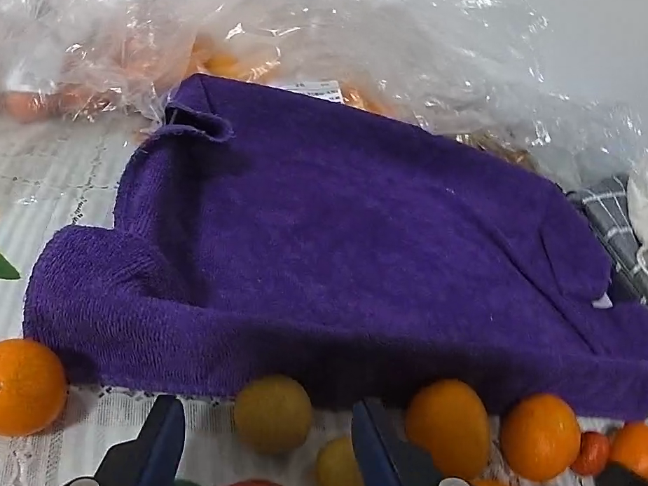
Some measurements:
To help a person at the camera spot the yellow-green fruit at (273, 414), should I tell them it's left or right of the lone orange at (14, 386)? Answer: Right.
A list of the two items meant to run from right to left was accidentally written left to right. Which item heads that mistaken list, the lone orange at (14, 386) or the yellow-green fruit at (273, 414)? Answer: The lone orange.
